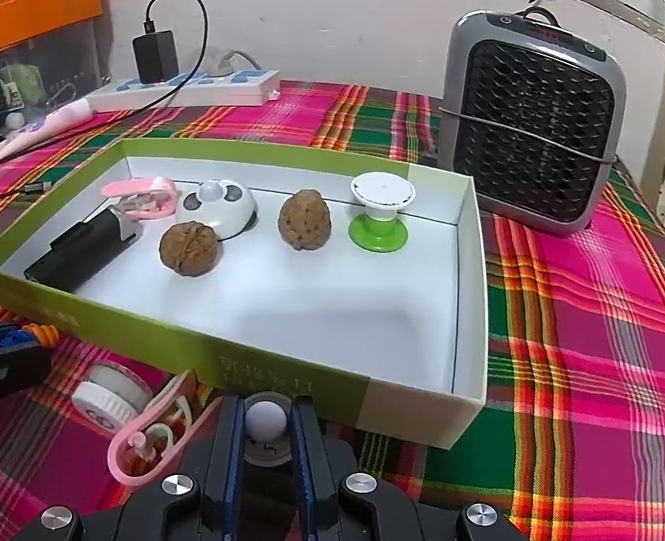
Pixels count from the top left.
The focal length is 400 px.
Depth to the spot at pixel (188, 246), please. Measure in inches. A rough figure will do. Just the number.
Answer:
7
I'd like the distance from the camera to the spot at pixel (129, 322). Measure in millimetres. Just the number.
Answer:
126
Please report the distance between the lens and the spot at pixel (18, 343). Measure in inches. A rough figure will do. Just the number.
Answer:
5
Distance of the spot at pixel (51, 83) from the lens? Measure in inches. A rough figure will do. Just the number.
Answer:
17
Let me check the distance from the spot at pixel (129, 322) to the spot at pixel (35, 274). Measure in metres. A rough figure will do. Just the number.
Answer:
0.08
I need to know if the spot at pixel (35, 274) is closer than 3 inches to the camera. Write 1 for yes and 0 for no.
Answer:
0
